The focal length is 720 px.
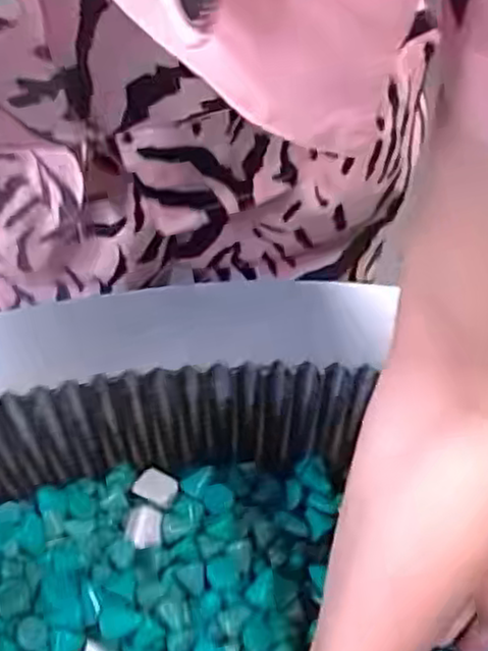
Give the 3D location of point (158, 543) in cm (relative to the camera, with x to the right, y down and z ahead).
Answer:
(-4.9, 12.3, 39.4)

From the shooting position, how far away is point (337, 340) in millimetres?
384

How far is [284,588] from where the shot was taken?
38.6 centimetres

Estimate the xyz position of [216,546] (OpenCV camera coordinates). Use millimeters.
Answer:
(-16, 125, 395)

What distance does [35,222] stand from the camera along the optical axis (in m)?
0.506

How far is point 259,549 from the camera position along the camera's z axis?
400mm

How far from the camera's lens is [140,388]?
38.7 cm

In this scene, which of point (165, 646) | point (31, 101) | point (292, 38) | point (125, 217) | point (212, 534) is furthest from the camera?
point (125, 217)

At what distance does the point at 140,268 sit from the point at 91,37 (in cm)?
30.4

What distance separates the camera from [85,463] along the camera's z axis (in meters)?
0.438

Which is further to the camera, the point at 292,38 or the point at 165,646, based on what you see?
the point at 165,646

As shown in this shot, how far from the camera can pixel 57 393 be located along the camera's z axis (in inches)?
14.79

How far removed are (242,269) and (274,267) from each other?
27mm

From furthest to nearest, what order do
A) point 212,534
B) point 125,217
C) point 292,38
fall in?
point 125,217 > point 212,534 > point 292,38

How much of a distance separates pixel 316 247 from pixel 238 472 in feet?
0.599

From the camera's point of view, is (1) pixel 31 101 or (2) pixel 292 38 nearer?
(2) pixel 292 38

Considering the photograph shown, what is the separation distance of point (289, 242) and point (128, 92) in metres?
0.269

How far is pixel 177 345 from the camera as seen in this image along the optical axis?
15.01 inches

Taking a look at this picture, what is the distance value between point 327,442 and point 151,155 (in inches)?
8.09

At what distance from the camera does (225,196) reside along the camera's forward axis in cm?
47.3

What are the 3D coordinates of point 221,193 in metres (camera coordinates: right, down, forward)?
(-0.015, -0.084, 0.471)

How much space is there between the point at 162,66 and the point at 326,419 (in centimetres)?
23.5

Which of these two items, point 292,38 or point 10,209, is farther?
point 10,209
